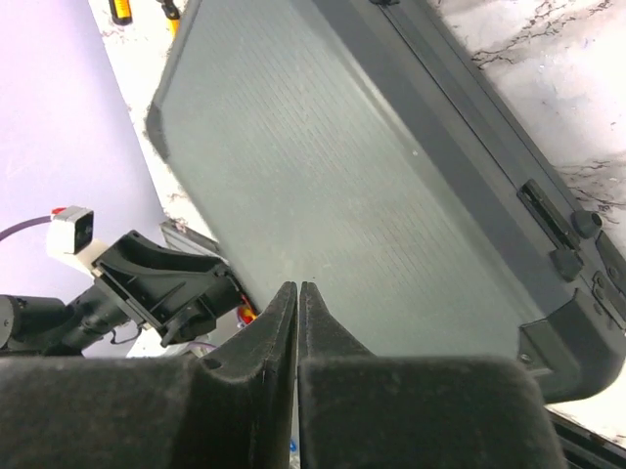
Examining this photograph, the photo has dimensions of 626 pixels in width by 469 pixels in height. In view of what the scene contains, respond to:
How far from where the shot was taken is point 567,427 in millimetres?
311

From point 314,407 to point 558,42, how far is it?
243mm

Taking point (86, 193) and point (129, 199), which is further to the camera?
point (129, 199)

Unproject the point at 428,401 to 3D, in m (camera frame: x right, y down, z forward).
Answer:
(0.009, 0.014, 0.032)

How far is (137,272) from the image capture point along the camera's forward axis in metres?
0.413

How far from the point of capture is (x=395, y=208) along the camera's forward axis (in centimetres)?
19.7

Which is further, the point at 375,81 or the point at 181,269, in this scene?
the point at 181,269

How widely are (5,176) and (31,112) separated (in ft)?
0.385

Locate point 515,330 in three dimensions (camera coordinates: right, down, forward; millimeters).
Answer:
(93, 44, 178)

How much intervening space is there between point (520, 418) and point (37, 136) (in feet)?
2.719

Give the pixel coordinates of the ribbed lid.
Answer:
(323, 166)

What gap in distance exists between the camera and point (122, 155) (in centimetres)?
76.3

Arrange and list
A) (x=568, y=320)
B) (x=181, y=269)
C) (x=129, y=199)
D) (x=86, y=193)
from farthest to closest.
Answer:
(x=129, y=199), (x=86, y=193), (x=181, y=269), (x=568, y=320)

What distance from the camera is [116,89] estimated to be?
0.723 metres

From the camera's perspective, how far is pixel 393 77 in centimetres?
17.7

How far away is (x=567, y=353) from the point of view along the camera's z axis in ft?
0.551

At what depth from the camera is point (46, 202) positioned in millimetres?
694

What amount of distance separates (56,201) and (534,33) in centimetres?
78.1
